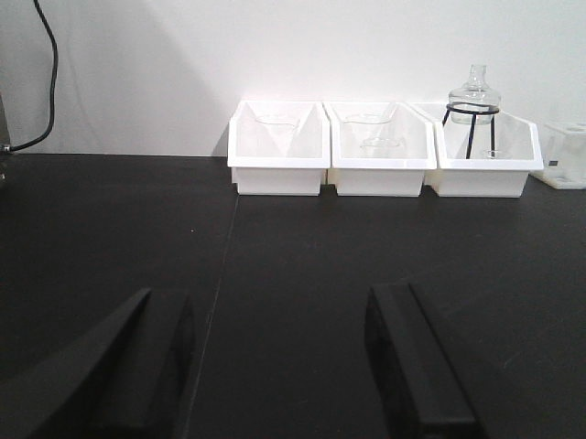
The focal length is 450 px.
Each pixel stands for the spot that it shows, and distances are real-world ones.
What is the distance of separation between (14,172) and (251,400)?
2.138 feet

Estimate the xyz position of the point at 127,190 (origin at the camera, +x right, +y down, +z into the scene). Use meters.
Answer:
(-0.240, -0.016, 0.710)

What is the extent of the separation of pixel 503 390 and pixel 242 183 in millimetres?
630

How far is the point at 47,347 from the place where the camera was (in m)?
0.38

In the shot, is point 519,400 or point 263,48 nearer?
point 519,400

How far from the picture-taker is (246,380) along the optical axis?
349 millimetres

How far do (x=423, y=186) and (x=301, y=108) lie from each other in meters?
0.26

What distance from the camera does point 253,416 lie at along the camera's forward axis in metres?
0.32

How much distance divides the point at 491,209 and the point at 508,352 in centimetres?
32.3

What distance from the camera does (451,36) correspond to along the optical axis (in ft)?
2.66

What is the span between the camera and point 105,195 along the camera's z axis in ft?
2.27

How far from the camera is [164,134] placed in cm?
87.2

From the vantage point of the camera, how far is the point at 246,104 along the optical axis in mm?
816

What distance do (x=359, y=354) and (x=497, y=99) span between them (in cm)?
52.3

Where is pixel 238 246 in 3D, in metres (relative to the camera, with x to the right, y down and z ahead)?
(-0.053, 0.055, 0.549)

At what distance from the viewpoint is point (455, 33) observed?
81.0 centimetres

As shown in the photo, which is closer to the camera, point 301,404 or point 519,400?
point 519,400

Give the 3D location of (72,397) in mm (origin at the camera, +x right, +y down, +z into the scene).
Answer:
(-32, 30, 71)

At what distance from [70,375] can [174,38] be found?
0.81 meters

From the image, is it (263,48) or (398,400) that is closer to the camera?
(398,400)

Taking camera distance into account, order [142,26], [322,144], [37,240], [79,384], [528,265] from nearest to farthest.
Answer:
[79,384] < [528,265] < [37,240] < [322,144] < [142,26]

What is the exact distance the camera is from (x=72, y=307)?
0.43m

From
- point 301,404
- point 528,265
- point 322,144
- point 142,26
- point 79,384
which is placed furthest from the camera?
point 142,26
